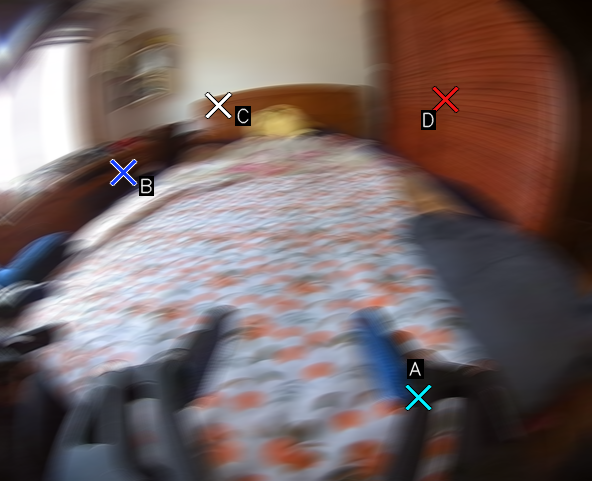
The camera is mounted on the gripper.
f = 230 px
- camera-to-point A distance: 5 centimeters
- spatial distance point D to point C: 178 centimeters
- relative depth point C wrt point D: 104 centimeters
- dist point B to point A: 195 centimeters
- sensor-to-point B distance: 133 centimeters
